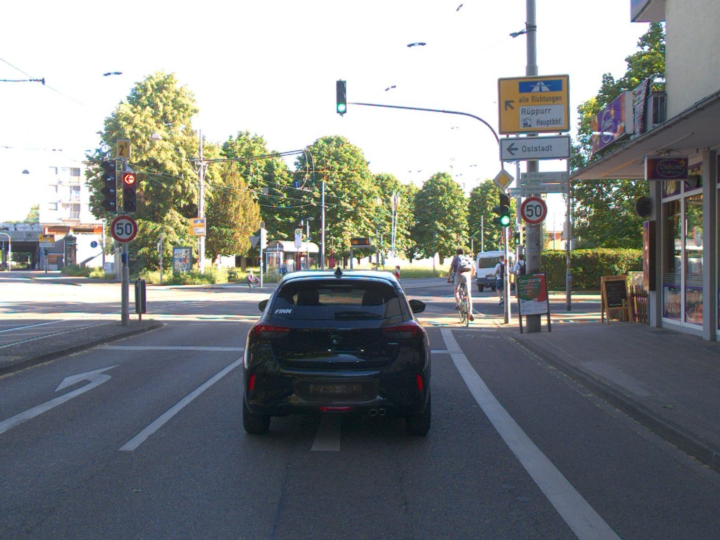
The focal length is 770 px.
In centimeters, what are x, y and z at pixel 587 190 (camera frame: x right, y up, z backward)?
(1194, 398, -3996)

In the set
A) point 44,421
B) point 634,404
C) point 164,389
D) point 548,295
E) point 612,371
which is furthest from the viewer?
point 548,295

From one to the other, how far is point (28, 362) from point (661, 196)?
12487mm

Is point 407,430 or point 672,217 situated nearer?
point 407,430

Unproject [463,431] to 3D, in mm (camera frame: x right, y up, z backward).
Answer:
(962, -1437, -7131)

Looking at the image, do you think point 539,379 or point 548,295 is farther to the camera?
point 548,295

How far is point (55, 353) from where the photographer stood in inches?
465

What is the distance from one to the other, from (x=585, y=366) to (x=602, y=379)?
114cm

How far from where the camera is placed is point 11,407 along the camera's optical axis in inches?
313

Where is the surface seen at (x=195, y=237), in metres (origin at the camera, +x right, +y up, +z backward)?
(-13.13, 2.46, -61.11)

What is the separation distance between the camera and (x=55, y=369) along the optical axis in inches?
426

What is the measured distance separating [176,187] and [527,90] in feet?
145

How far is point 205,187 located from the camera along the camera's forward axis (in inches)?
2373

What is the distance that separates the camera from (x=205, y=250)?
5529cm

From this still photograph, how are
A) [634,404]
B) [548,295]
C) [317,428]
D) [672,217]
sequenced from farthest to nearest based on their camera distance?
[548,295] → [672,217] → [634,404] → [317,428]

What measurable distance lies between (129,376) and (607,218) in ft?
107

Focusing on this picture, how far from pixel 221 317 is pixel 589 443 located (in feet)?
50.9

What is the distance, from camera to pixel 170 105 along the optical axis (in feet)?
191

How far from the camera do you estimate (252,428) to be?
664cm

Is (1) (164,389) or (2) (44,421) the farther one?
(1) (164,389)

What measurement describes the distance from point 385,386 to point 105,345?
887cm

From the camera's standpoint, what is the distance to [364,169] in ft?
248

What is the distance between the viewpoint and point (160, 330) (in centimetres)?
1732
